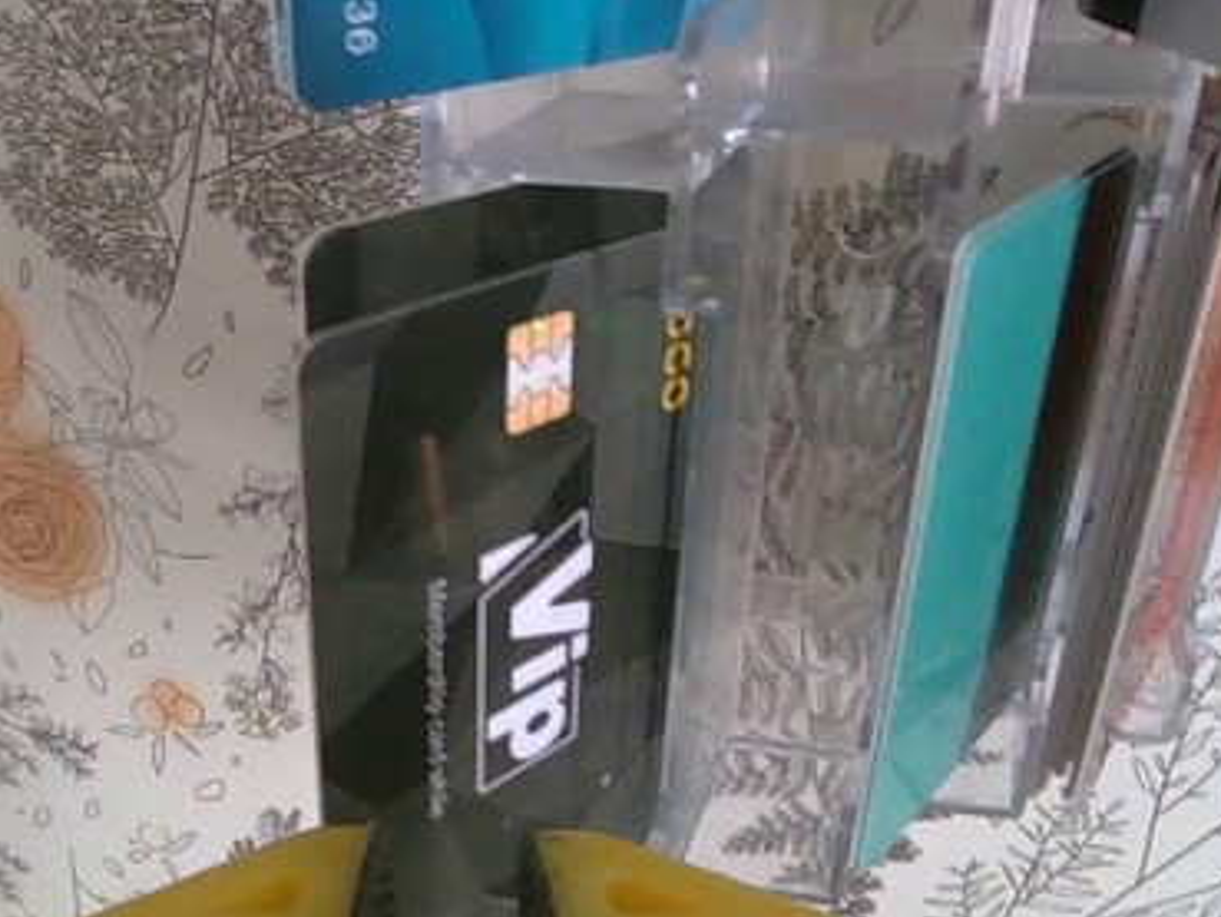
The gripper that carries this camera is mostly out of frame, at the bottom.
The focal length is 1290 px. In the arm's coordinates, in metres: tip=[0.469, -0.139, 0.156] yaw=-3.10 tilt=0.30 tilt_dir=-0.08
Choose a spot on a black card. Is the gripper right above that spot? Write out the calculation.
Black card: at (484, 518)
Going straight down, the gripper lands at: (578, 589)
Offset right in the image ≈ -0.008 m
Offset up in the image ≈ 0.011 m
Image right, in the arm's axes = (cos(yaw), sin(yaw)) = (cos(-3.10), sin(-3.10)) = (-0.999, -0.042)
Image up, in the arm's axes = (-sin(yaw), cos(yaw)) = (0.042, -0.999)
Move = offset right × image right + offset up × image up = -0.008 × (-0.999, -0.042) + 0.011 × (0.042, -0.999) = (0.008, -0.011) m
Target = tip + move = (0.469, -0.139) + (0.008, -0.011) = (0.477, -0.150) m
Length of the move = √(0.008² + (-0.011)²) = 0.014 m
Lined up (within 0.02 m)? 0.014 < 0.02, so yes
